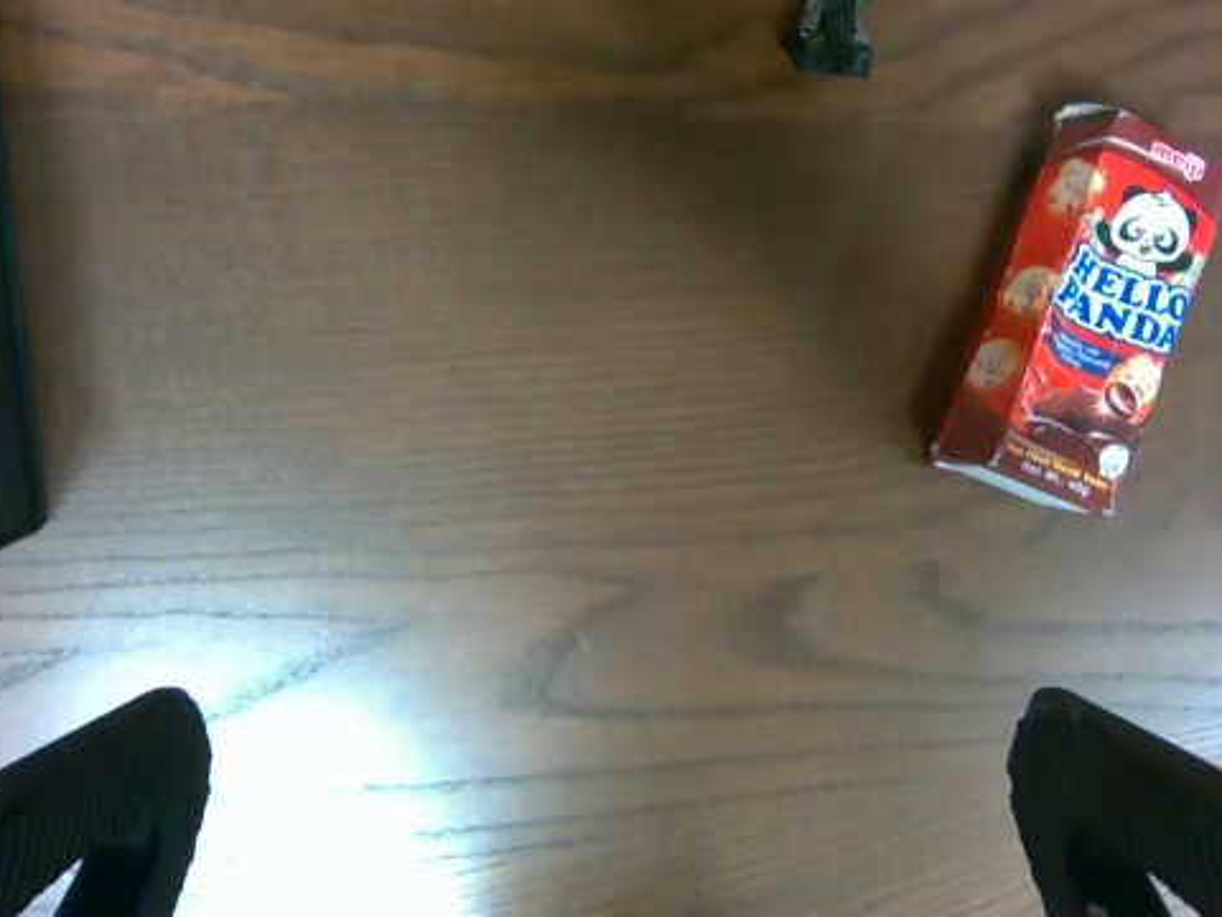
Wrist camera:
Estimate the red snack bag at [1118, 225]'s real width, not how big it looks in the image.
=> about 6.5 cm
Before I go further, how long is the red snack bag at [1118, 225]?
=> about 14.4 cm
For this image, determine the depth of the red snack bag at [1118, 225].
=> about 30.7 cm
